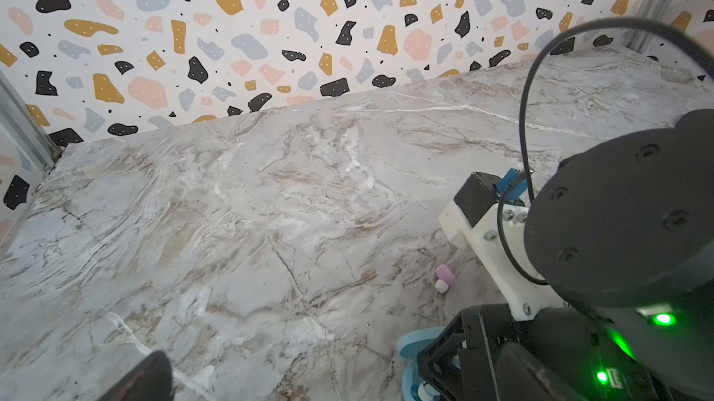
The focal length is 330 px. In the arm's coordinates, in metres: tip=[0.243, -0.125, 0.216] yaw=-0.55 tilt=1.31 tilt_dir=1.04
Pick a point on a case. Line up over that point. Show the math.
Case: at (416, 386)
Going straight down, the gripper lands: below the image
Error right in the image ≈ 0.058 m
Error up in the image ≈ 0.060 m
Image right, in the arm's axes = (cos(yaw), sin(yaw)) = (cos(-0.55), sin(-0.55)) = (0.853, -0.523)
Image up, in the arm's axes = (-sin(yaw), cos(yaw)) = (0.523, 0.853)
Move = error right · image right + error up · image up = 0.058 · (0.853, -0.523) + 0.060 · (0.523, 0.853) = (0.081, 0.021) m
Target = tip + move = (0.243, -0.125) + (0.081, 0.021) = (0.324, -0.104) m
Distance to move = √(0.081² + 0.021²) = 0.084 m
Lined up to begin with (within 0.02 m)? 0.084 ≥ 0.02, so no
